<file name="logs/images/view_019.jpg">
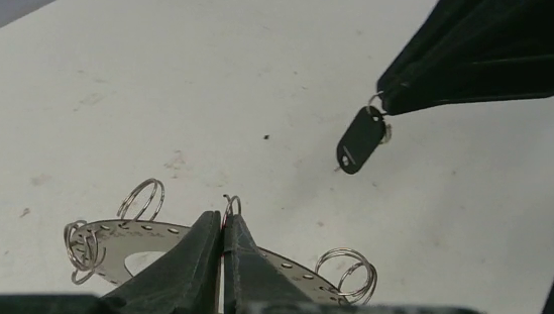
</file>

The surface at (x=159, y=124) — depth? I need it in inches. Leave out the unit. 19.0
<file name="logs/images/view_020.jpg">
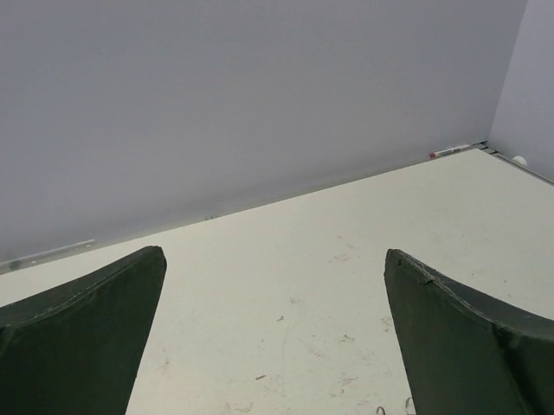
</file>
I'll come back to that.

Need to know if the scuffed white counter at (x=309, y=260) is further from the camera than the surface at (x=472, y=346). yes
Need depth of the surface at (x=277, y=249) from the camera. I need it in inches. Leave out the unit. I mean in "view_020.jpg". 26.0
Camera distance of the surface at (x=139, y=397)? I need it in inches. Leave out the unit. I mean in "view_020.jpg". 17.6
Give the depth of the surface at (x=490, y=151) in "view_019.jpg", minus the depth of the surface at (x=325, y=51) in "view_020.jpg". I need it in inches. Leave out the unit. -7.7
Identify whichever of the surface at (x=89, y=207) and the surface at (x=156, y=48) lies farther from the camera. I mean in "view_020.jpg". surface at (x=89, y=207)
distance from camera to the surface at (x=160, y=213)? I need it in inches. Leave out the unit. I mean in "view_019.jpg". 16.1
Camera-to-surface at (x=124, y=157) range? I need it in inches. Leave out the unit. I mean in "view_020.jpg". 26.2
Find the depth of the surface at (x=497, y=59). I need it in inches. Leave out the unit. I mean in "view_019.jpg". 7.9
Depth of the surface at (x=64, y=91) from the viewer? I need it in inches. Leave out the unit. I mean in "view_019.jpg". 19.8
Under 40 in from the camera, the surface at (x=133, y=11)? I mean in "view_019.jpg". yes
